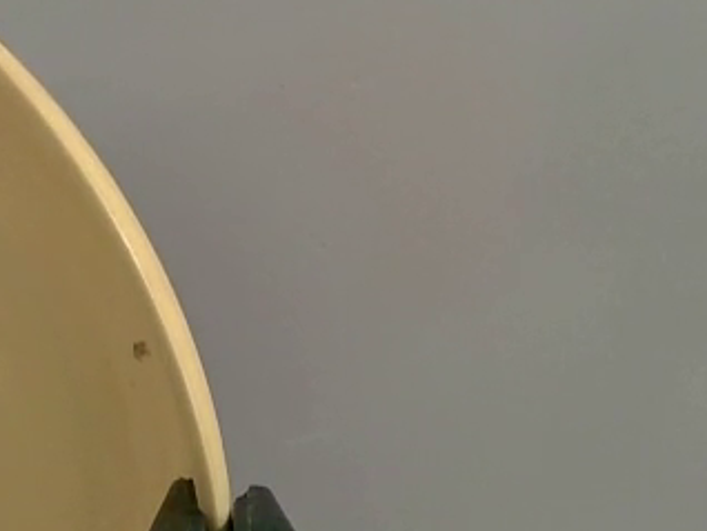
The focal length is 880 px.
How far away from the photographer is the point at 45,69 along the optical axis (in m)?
0.366

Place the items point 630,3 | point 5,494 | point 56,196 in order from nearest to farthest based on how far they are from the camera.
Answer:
point 56,196 < point 5,494 < point 630,3

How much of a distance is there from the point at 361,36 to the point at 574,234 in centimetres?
10.6

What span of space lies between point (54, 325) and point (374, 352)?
21.2cm

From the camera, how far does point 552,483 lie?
0.354m

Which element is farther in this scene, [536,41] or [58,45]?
[58,45]

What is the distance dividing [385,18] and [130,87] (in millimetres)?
107

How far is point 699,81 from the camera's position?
31.5cm

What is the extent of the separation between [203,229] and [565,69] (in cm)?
15.0

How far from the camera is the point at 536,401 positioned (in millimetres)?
348

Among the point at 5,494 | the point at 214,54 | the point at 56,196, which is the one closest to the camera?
the point at 56,196

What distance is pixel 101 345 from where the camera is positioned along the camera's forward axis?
152 mm

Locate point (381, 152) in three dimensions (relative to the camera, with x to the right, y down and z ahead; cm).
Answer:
(0.9, -4.2, 34.2)

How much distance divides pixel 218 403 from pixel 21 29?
0.179 metres

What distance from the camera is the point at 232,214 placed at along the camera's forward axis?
0.360 meters

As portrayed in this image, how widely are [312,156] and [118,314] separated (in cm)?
21.0

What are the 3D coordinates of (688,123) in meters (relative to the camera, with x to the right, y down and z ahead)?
(0.111, -0.047, 0.318)

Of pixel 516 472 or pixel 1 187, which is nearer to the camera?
pixel 1 187

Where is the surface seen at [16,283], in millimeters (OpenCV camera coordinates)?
(-64, 3, 160)

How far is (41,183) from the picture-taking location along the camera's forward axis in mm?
148

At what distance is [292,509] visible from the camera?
0.380 metres

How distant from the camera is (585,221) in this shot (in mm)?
331

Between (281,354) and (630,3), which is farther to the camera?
(281,354)
